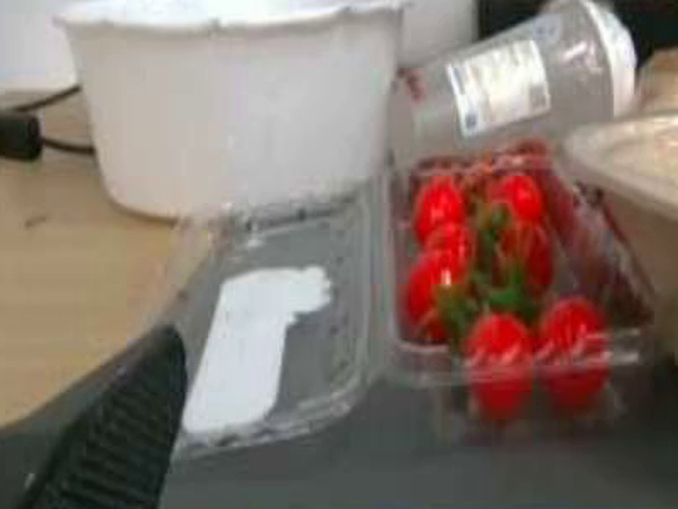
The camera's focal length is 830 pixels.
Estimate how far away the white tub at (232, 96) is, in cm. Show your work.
True size ≈ 17.3 cm
Edges: (90, 115), (390, 77)
Size in the image = √((390 − 90)² + (115 − 77)²) = 302 px
Depth = focal length × true size ÷ size in the image = 830 × 17.3 ÷ 302 = 47.5 cm
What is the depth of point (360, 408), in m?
0.291
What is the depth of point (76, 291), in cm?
39.4
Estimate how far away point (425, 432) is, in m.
0.277
